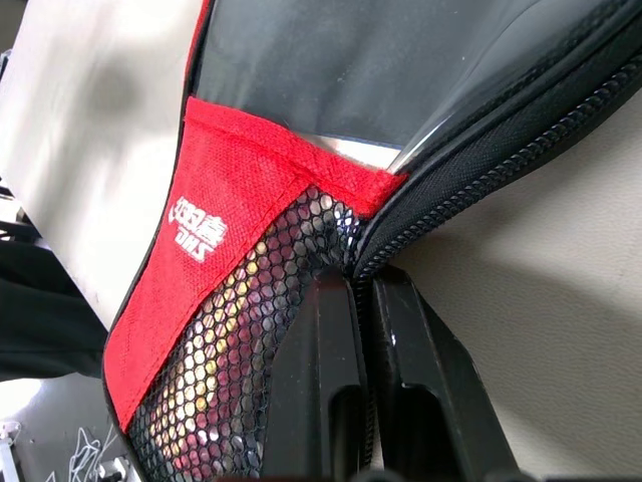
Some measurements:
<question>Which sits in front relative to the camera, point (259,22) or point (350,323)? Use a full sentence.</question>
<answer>Checking point (259,22) against point (350,323), the one with less depth is point (350,323).</answer>
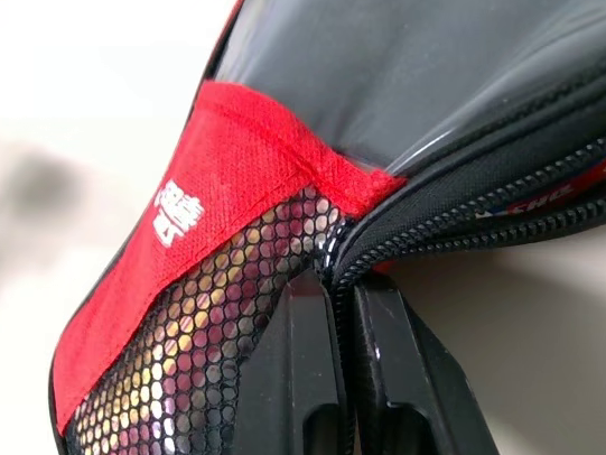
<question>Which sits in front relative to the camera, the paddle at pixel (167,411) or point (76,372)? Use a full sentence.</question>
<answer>Checking the paddle at pixel (167,411) against point (76,372), the one with less depth is the paddle at pixel (167,411).</answer>
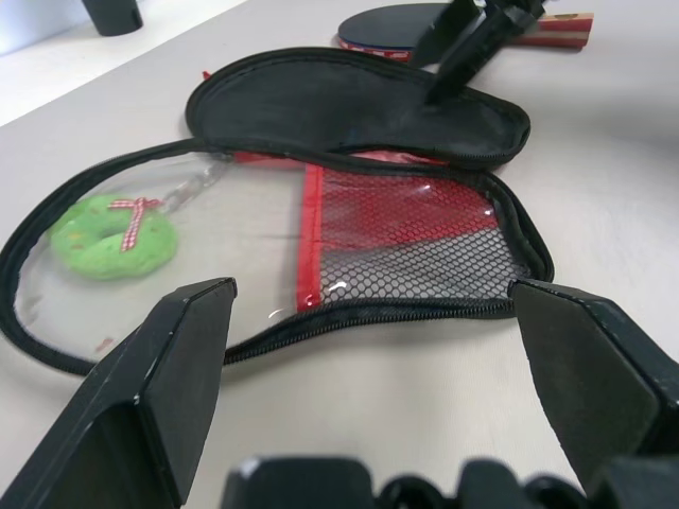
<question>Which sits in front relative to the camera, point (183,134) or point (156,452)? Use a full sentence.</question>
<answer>Checking point (183,134) against point (156,452), the one with less depth is point (156,452).</answer>
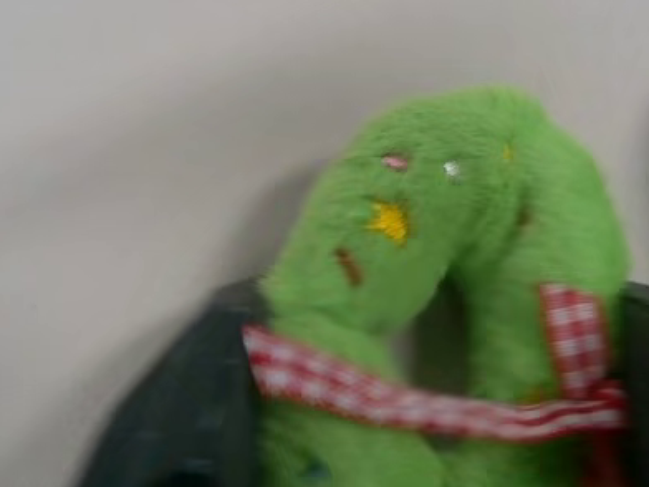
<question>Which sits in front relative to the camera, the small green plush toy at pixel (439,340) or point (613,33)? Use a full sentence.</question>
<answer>Checking the small green plush toy at pixel (439,340) against point (613,33), the one with less depth is the small green plush toy at pixel (439,340).</answer>
